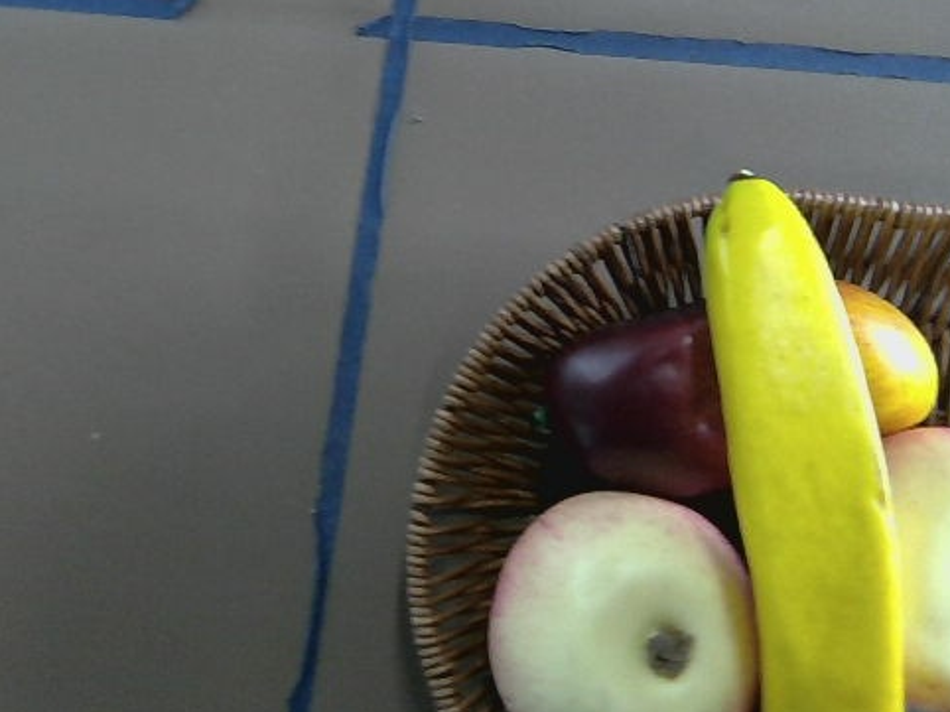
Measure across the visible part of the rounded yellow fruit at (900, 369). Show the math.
Real span ≈ 4.2 cm
Edge pixels: (878, 294), (916, 424)
Span in pixels = √((916 - 878)² + (424 - 294)²) = 135 px
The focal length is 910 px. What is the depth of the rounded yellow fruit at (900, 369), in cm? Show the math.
Distance from the camera = focal length · real span / span in pixels = 910 · 4.2 / 135 = 28.3 cm
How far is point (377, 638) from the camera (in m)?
0.335
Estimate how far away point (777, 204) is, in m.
0.261
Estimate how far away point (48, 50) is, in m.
0.378
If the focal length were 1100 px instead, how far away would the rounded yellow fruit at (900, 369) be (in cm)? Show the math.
Distance from the camera = focal length · real span / span in pixels = 1100 · 4.2 / 135 = 34.2 cm
